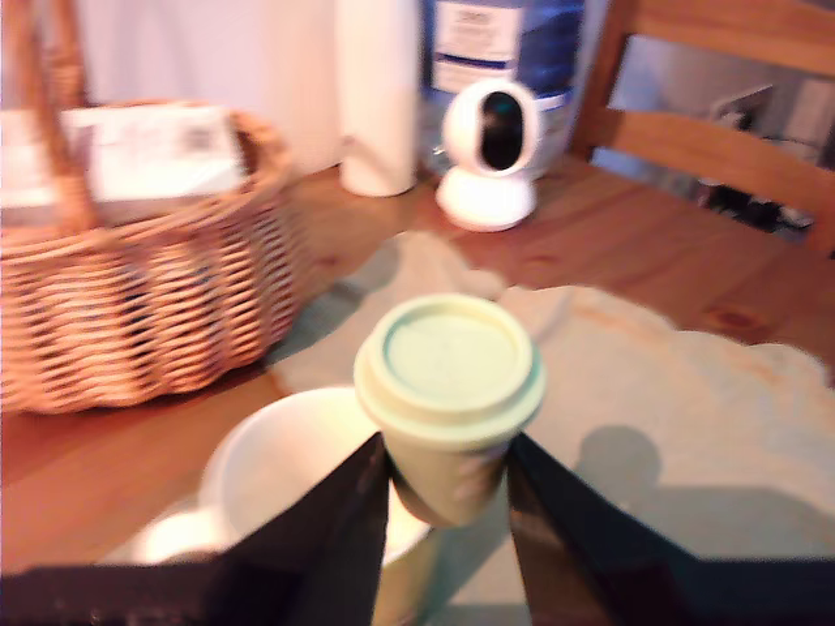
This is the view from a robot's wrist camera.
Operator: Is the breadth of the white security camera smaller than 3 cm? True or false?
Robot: false
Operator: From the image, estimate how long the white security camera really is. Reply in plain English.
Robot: I'd say 12.0 cm.
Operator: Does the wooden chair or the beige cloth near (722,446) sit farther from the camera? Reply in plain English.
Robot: The wooden chair.
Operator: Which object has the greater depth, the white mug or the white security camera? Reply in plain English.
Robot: The white security camera is the farther one.
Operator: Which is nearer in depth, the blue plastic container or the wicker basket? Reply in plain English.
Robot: The wicker basket, it seems.
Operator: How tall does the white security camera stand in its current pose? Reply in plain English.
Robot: It stands 10.9 cm high.
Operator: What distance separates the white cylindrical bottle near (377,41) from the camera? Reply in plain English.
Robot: It's about 47.8 cm away.
